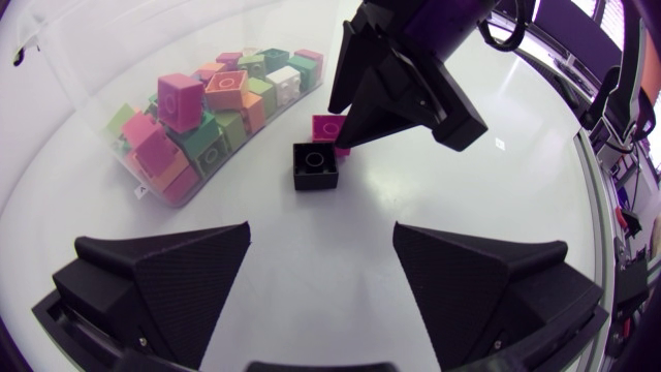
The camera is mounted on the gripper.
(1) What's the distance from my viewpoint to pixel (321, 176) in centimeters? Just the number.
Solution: 16.5
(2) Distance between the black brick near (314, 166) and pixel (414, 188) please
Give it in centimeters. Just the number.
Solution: 8.7
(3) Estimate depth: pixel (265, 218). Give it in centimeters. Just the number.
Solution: 16.5
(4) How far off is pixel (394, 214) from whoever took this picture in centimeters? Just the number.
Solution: 17.0
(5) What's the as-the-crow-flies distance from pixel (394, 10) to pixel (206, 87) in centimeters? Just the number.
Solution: 12.3
